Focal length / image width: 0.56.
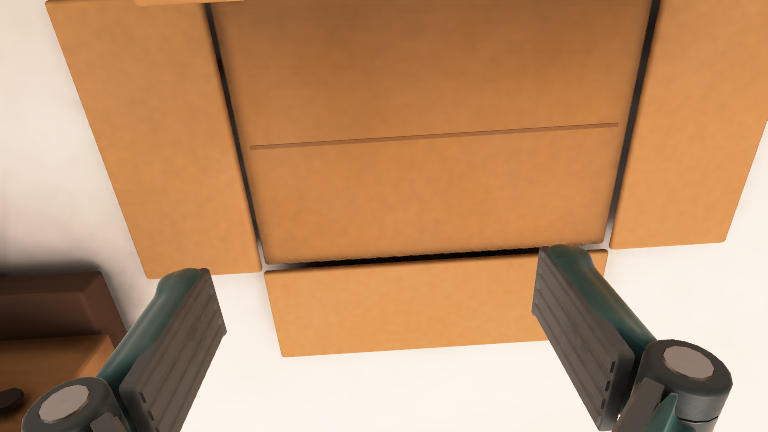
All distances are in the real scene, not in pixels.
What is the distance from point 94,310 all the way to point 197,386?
0.153 m

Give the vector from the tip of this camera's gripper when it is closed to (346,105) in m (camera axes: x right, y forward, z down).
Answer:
(-0.014, 0.060, -0.071)

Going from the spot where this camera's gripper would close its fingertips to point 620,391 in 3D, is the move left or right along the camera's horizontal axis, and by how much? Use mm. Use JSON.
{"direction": "right", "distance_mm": 53}

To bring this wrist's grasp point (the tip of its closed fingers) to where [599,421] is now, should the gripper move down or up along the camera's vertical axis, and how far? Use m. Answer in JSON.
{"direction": "down", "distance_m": 0.025}

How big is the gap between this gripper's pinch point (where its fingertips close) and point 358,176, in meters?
0.087

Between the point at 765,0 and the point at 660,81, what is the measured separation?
0.045m

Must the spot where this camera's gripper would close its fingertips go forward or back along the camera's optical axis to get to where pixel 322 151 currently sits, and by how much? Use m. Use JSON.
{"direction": "forward", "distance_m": 0.069}

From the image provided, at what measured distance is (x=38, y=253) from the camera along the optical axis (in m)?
0.237

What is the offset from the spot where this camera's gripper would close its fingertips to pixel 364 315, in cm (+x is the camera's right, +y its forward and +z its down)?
(-0.9, 10.6, 3.2)

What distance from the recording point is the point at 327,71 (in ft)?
0.616

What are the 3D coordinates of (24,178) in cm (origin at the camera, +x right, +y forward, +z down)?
(-17.8, 21.7, -1.9)

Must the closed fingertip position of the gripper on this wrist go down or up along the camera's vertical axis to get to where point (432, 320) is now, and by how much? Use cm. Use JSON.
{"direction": "down", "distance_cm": 3.6}

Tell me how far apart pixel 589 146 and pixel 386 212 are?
0.333ft

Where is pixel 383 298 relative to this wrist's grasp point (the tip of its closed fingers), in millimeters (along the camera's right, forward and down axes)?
(2, 101, 22)

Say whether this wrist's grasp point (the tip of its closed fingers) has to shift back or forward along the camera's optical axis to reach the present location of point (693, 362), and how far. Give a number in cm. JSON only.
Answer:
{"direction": "back", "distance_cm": 4.9}

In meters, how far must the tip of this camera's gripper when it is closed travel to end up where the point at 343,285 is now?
0.099

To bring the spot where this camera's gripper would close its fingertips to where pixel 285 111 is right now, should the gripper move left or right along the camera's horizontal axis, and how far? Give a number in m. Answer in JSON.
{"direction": "left", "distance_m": 0.042}

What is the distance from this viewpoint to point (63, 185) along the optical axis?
21.9 cm

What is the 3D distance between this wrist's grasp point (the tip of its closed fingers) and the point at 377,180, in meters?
0.086

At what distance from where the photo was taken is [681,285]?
0.261m
